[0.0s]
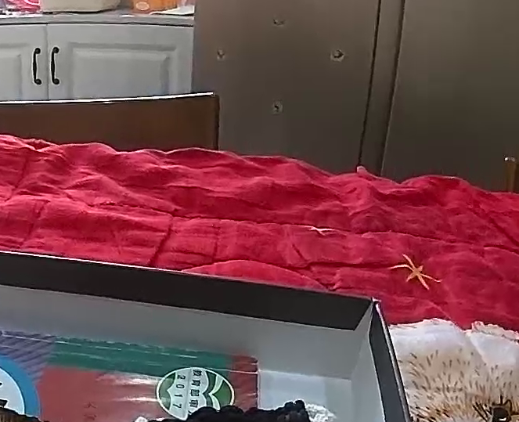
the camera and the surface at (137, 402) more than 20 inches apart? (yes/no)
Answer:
no
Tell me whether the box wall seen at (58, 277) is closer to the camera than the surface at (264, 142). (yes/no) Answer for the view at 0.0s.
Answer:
yes
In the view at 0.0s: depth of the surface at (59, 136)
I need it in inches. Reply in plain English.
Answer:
25.9 inches.
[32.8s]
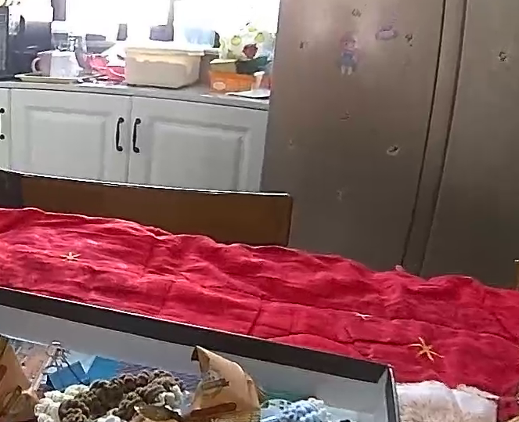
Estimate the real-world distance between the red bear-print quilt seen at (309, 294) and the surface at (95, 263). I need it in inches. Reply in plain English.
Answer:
Looks like 8.2 inches.
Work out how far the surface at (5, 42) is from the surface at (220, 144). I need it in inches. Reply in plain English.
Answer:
Looks like 32.9 inches.
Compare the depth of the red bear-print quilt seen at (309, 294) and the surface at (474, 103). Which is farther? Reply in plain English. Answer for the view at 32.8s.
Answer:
The surface at (474, 103) is deeper.
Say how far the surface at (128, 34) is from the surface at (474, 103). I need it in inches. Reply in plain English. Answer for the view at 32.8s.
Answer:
~55.1 inches
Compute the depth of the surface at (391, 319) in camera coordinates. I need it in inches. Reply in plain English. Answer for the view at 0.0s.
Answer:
The camera is 11.2 inches from the surface at (391, 319).
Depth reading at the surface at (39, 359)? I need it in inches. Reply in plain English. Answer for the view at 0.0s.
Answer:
Looks like 8.5 inches.
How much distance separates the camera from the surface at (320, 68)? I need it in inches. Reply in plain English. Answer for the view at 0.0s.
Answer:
49.2 inches.
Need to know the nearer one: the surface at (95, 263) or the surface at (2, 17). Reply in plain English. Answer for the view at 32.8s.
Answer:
It's the surface at (95, 263).
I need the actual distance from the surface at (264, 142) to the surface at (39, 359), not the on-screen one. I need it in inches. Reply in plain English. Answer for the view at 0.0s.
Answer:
I'd say 44.2 inches.
